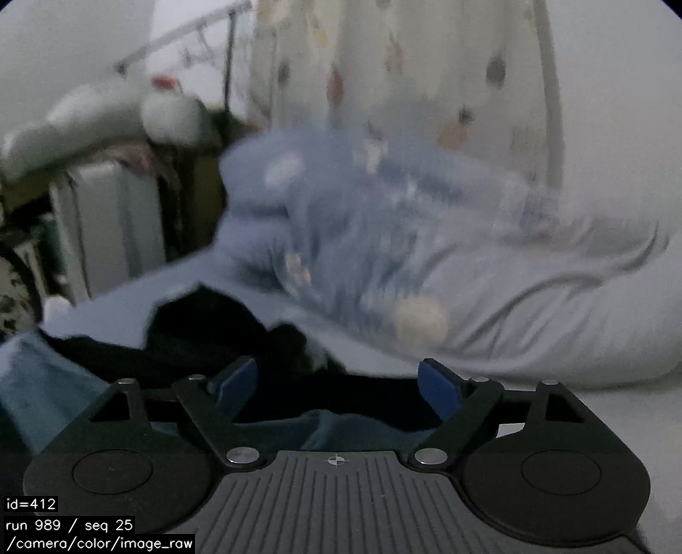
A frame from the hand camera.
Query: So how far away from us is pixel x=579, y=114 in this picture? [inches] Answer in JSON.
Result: {"value_in": 24.9}
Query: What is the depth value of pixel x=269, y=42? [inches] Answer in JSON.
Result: {"value_in": 37.3}
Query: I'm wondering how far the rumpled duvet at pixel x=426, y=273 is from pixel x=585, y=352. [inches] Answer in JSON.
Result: {"value_in": 10.2}
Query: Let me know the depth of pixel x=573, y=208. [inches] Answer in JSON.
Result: {"value_in": 19.7}
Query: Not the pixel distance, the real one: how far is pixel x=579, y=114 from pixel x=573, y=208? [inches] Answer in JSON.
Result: {"value_in": 17.0}
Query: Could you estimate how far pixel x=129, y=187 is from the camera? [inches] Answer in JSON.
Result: {"value_in": 29.8}
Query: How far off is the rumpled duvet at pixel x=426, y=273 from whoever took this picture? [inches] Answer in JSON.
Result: {"value_in": 17.5}
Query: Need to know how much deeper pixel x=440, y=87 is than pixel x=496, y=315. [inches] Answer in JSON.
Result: {"value_in": 15.9}
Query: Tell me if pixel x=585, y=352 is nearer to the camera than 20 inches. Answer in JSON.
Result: {"value": true}
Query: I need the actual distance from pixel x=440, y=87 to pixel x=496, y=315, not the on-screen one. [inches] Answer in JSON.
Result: {"value_in": 29.8}
